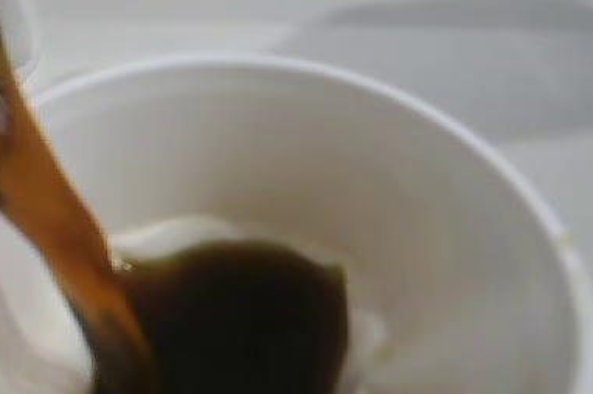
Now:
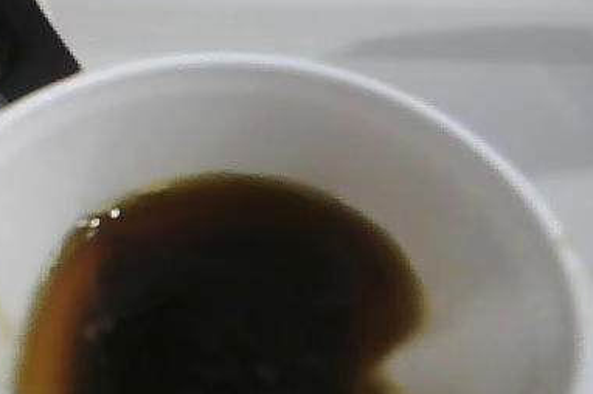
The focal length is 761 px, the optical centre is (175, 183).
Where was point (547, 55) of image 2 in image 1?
[531, 24]
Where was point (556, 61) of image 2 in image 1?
[540, 30]
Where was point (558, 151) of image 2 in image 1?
[541, 119]
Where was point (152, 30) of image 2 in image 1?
[132, 1]
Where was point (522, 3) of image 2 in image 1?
out of view
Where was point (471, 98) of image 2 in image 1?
[454, 67]
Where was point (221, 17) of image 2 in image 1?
out of view
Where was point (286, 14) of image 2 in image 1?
out of view
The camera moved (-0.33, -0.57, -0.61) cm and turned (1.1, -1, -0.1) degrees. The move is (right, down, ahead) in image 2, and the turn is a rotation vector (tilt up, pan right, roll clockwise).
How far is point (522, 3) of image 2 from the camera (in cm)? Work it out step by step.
Match in image 1: out of view, so can't triangulate
Depth: about 38.1 cm
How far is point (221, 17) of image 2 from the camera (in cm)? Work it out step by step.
Match in image 1: out of view, so can't triangulate
Depth: about 40.9 cm
